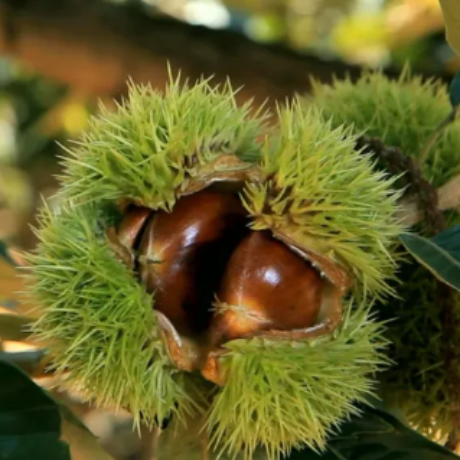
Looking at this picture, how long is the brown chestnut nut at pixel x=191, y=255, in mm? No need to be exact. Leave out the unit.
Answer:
28
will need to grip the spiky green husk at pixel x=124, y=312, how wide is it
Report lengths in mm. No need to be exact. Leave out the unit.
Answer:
77
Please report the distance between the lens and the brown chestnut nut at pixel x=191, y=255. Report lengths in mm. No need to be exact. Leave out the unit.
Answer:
269
